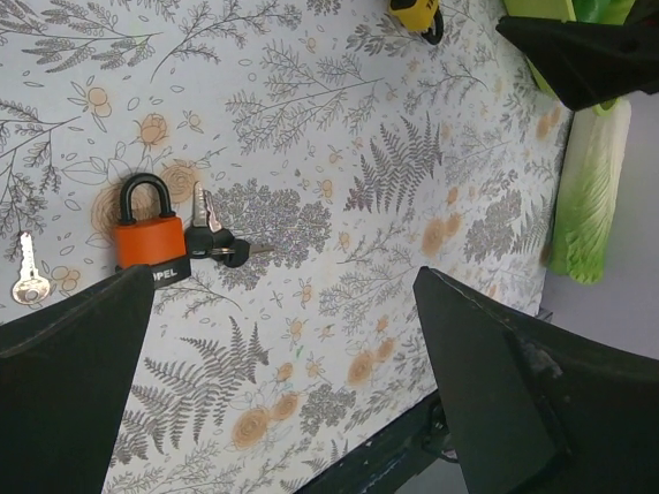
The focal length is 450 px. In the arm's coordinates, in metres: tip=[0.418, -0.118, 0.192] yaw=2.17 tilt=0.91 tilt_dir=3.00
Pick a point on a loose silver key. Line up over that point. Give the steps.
Loose silver key: at (29, 275)
Where the gripper would land: (102, 198)
Offset right in the picture ≈ -0.045 m
Offset up in the picture ≈ -0.039 m
Picture right, in the arm's axes = (cos(yaw), sin(yaw)) = (cos(2.17), sin(2.17)) = (-0.564, 0.826)
Picture up, in the arm's axes = (-sin(yaw), cos(yaw)) = (-0.826, -0.564)
Move = offset right × picture right + offset up × picture up = -0.045 × (-0.564, 0.826) + (-0.039) × (-0.826, -0.564) = (0.058, -0.015) m
Target = tip + move = (0.418, -0.118) + (0.058, -0.015) = (0.476, -0.133) m
Length of the move = √(0.058² + (-0.015)²) = 0.060 m
Lined up to begin with (within 0.02 m)? 0.060 ≥ 0.02, so no
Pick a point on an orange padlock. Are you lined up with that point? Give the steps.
Orange padlock: at (149, 240)
Where the gripper would land: (102, 198)
Offset right in the picture ≈ 0.018 m
Offset up in the picture ≈ -0.025 m
Picture right, in the arm's axes = (cos(yaw), sin(yaw)) = (cos(2.17), sin(2.17)) = (-0.564, 0.826)
Picture up, in the arm's axes = (-sin(yaw), cos(yaw)) = (-0.826, -0.564)
Move = offset right × picture right + offset up × picture up = 0.018 × (-0.564, 0.826) + (-0.025) × (-0.826, -0.564) = (0.010, 0.029) m
Target = tip + move = (0.418, -0.118) + (0.010, 0.029) = (0.428, -0.089) m
Length of the move = √(0.010² + 0.029²) = 0.031 m
Lined up (within 0.02 m)? 0.031 ≥ 0.02, so no
